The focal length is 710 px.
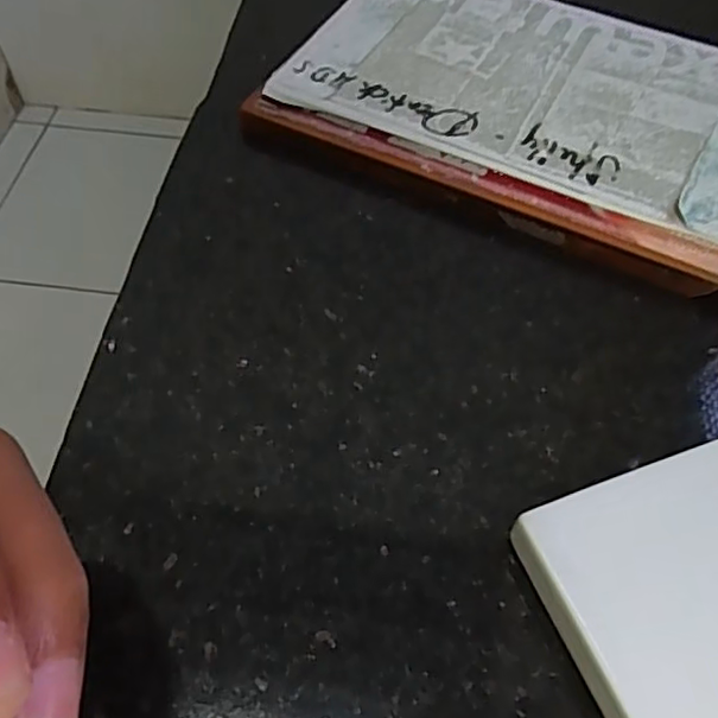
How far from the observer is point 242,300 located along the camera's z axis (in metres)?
0.186

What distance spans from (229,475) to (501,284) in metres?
0.088

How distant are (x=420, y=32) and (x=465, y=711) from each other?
0.649 ft

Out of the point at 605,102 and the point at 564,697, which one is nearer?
the point at 564,697

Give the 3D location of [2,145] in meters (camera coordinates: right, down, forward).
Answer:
(-0.740, -0.441, 1.509)

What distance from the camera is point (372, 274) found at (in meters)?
0.193

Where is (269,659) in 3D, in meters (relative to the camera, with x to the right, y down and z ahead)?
(-0.017, 0.059, 0.135)

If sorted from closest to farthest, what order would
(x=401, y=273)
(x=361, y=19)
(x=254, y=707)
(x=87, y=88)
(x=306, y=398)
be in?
1. (x=254, y=707)
2. (x=306, y=398)
3. (x=401, y=273)
4. (x=361, y=19)
5. (x=87, y=88)

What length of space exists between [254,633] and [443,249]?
0.371 feet

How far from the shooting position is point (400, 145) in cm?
20.7

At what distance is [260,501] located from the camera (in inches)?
6.04

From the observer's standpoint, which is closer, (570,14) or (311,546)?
(311,546)

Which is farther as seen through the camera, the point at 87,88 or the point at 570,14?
the point at 87,88

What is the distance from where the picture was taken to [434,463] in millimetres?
160

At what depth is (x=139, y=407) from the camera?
0.549ft

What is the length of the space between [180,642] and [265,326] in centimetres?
7.9

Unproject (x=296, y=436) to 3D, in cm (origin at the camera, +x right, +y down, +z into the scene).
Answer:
(-1.5, 1.8, 16.3)

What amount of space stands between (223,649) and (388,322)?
8.9cm

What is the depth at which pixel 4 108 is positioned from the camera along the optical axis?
1.469 m

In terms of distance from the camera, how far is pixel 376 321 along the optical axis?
0.184 metres

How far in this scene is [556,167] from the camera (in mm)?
197

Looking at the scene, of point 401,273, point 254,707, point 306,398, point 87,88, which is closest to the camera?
point 254,707
